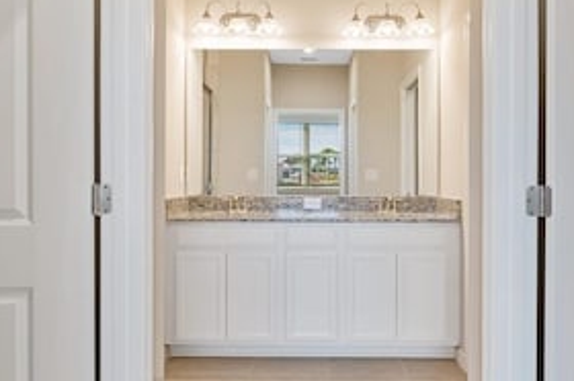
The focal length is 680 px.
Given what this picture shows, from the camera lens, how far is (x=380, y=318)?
12.8 ft

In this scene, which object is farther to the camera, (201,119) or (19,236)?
(201,119)

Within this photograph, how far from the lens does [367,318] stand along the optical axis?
3.90 meters

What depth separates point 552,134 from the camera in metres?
1.79

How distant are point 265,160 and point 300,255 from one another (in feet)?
2.69

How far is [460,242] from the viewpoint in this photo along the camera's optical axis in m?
3.85

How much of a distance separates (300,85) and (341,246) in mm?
1207

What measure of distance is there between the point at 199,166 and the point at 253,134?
41 centimetres

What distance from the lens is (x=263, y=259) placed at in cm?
394

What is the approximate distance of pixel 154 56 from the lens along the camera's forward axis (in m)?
1.95

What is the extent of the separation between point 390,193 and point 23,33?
9.90 feet

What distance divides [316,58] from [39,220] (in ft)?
9.71

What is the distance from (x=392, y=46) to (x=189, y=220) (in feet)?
5.76

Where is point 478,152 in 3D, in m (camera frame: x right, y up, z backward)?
(0.57, 0.11, -2.00)

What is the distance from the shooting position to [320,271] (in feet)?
12.9

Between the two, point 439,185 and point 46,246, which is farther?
point 439,185

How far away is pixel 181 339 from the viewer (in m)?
3.95

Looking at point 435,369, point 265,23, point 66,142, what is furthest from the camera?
point 265,23

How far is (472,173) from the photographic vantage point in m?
2.08

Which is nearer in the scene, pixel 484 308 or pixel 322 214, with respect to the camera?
pixel 484 308

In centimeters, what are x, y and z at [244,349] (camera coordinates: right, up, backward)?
(-24, -93, -402)

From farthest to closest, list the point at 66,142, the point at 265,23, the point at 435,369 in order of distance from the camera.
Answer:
the point at 265,23, the point at 435,369, the point at 66,142

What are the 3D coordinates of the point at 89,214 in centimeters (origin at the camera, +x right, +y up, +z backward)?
(-53, -6, -183)
